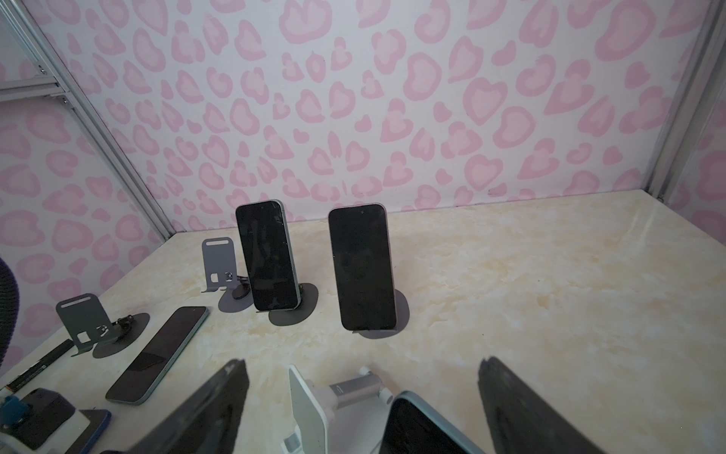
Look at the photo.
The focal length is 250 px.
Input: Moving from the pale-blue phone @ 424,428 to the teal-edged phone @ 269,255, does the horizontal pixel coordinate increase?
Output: No
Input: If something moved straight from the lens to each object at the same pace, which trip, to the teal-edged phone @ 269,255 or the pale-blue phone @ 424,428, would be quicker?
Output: The pale-blue phone
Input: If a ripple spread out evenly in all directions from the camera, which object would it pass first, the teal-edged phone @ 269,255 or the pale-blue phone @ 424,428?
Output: The pale-blue phone
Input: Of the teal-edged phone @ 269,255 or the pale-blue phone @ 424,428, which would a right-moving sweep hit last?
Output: The pale-blue phone
